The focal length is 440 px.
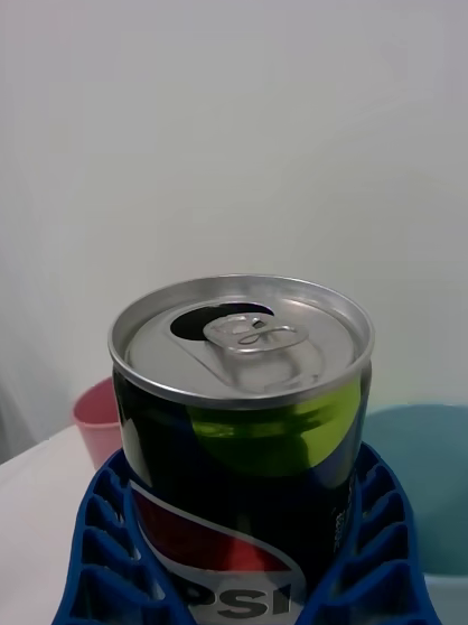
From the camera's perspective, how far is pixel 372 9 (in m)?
0.298

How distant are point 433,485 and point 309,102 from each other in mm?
323

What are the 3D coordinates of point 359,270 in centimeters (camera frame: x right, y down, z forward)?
(10.6, -3.5, 36.7)

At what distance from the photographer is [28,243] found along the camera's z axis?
2.611 feet

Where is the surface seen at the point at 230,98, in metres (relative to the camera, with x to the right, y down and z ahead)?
(-0.004, -0.199, 0.400)

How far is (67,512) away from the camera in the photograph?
71.8 centimetres

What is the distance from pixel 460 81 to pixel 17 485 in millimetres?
919

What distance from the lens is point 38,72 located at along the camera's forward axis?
0.602 metres

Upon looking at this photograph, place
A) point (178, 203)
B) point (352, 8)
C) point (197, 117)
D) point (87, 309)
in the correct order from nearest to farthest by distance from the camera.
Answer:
point (352, 8)
point (197, 117)
point (178, 203)
point (87, 309)

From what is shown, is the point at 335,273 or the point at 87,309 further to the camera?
the point at 87,309

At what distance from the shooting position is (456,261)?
0.311m

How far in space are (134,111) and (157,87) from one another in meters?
0.048

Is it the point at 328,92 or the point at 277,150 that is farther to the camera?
the point at 277,150

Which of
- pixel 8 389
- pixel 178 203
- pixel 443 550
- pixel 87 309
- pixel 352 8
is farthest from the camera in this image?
pixel 8 389

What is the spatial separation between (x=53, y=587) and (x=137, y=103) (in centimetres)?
60.6

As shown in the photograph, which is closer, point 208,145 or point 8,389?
point 208,145

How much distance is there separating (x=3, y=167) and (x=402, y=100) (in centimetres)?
69.7

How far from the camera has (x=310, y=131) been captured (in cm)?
35.6

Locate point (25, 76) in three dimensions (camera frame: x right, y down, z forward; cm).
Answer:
(-30.2, -34.2, 62.6)

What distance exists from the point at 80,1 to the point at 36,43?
114mm

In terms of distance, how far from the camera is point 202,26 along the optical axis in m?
0.401

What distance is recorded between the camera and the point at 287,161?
0.381 metres

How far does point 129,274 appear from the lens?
62.2cm
